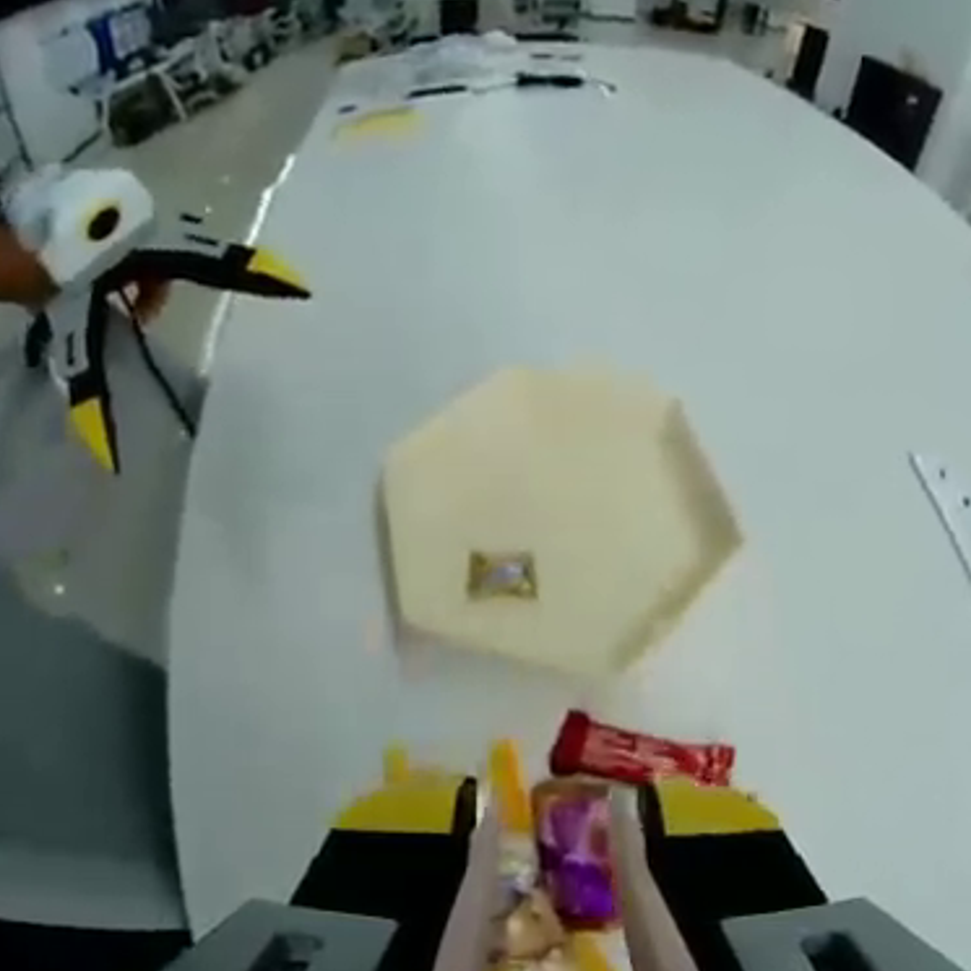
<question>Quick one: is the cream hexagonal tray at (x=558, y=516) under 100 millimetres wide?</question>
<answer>no</answer>
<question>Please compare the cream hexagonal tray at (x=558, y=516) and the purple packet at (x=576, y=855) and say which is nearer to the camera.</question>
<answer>purple packet</answer>
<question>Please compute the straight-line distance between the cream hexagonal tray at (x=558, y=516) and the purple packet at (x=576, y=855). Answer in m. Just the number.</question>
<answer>0.201</answer>
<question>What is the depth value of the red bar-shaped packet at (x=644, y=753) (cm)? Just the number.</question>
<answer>27.3</answer>
